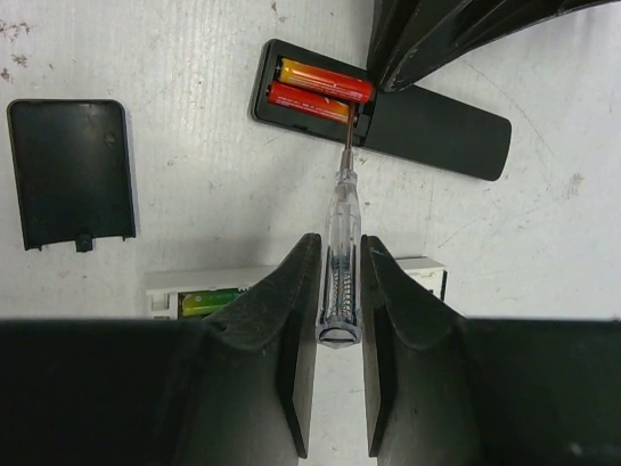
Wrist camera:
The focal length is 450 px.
camera to the red batteries at (309, 100) distance pls -> 20.3 centimetres
Using depth, how far is the black battery cover at (72, 172) from the red batteries at (309, 100)? -> 10.0 centimetres
Between the screwdriver at (340, 221) and the green battery at (207, 302), what's the distance? -> 7.7 centimetres
